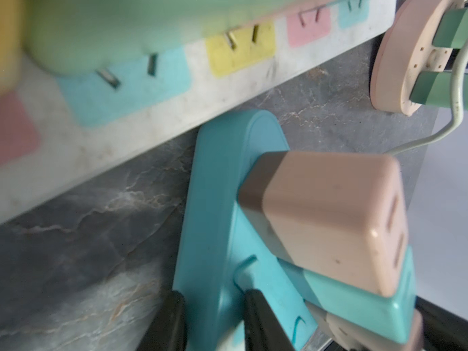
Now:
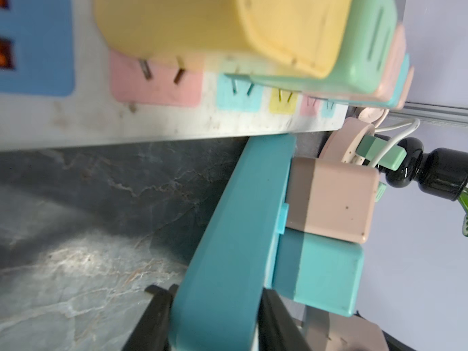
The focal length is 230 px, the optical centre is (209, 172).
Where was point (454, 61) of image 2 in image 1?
out of view
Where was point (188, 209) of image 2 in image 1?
[167, 215]
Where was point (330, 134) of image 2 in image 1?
[385, 33]
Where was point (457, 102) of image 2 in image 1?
out of view
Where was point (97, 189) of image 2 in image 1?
[3, 246]
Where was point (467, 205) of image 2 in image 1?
out of view
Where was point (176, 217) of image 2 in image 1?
[153, 230]
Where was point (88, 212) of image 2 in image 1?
[5, 273]
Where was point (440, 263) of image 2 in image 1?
out of view
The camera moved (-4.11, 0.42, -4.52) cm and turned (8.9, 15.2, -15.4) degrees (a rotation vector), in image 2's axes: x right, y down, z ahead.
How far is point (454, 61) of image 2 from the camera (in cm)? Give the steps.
Match in image 1: out of view, so can't triangulate
Depth by eye ≈ 52.1 cm
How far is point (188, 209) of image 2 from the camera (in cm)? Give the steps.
Match in image 1: (167, 215)
Lens distortion: small
Corrected for the turn = (167, 215) rotated by (-8.9, -15.2, 15.4) degrees = (79, 236)
Parallax in x = 79 − 188 = -109 px
Pixels from centre = 79 − 209 = -130 px
Depth = (focal length × move right − pixels from centre × move ahead) / parallax = (230 × (-4.11) − (-130) × (-4.52)) / (-109) = (-945.3 − 587.6) / (-109) = -1532.9 / (-109) = 14.1 cm
